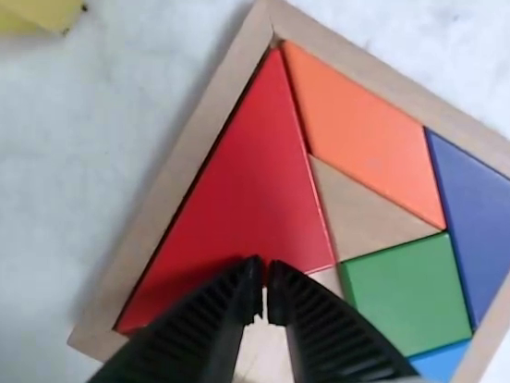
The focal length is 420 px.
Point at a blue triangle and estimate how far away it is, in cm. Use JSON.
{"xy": [480, 214], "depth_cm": 13.2}
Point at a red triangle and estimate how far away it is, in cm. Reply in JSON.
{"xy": [246, 203], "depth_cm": 12.6}
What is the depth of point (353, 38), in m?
0.133
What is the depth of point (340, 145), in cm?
12.6
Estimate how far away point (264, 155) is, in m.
0.125
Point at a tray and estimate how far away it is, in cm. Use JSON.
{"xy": [185, 171], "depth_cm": 12.6}
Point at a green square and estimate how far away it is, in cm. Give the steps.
Location: (402, 287)
Edges: (391, 248), (422, 352)
Apparent span = √((422 − 391)² + (352 − 248)²) = 109 px
Actual span ≈ 3.5 cm
Depth = focal length × actual span ÷ apparent span = 420 × 3.5 ÷ 109 = 13.5 cm
